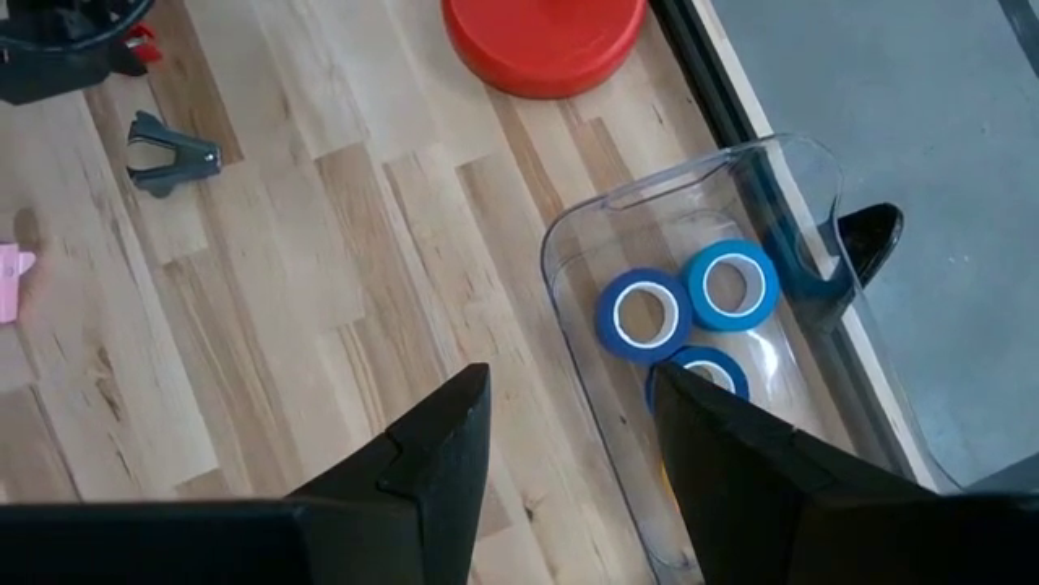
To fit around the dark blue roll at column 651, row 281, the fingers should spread 63 millimeters.
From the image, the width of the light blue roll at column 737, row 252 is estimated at 60 millimeters.
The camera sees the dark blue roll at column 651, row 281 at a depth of 344 millimeters.
